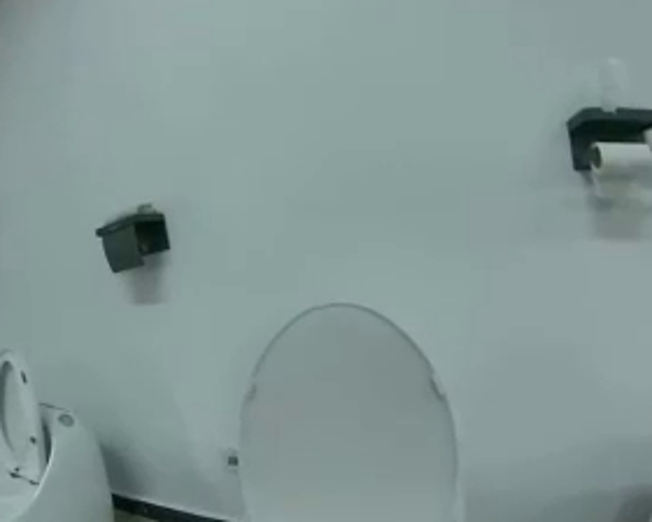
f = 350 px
1. depth of pixel (294, 308)
Measure in mm. Tell me briefly.
Approximately 818 millimetres.
2. In this picture, how far from the camera is pixel (364, 399) (mm)? Tell me briefly.
Maybe 475 millimetres.
3. Depth reading at pixel (187, 360) (mm)? Tell me briefly.
The depth is 909 millimetres.
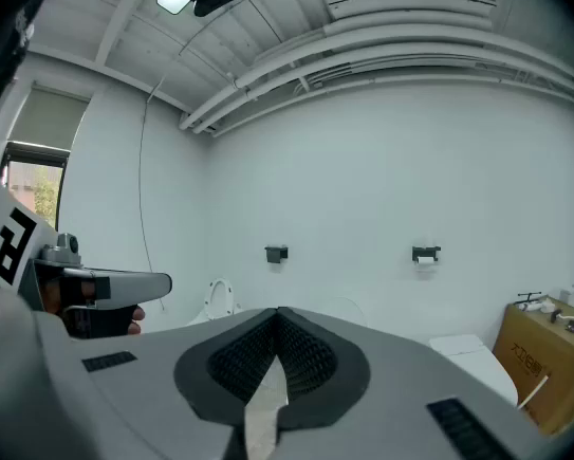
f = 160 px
4. depth of pixel (363, 209)
Measure in mm. Tell me briefly.
Approximately 1090 millimetres.
5. In this picture, how far from the camera is pixel (366, 120) (mm)? Tell me briefly.
Maybe 1067 millimetres.
6. Depth reading at pixel (158, 300) (mm)? Tell me briefly.
The depth is 1305 millimetres.
